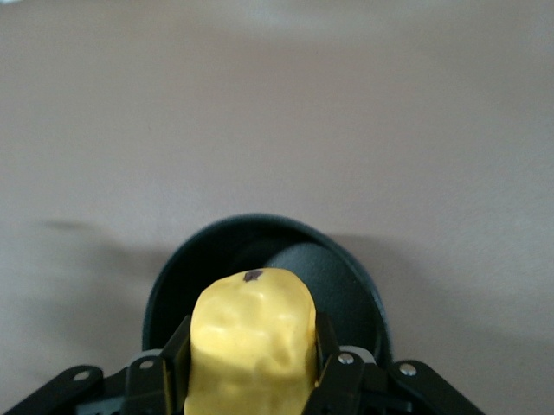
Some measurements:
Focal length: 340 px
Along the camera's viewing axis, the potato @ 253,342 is 12.3 centimetres out.
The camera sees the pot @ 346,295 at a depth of 26.4 centimetres.
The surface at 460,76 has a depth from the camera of 26.8 centimetres.
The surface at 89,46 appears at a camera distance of 40.9 centimetres.
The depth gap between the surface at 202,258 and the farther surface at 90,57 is 15.1 centimetres.
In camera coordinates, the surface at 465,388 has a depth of 23.8 centimetres.
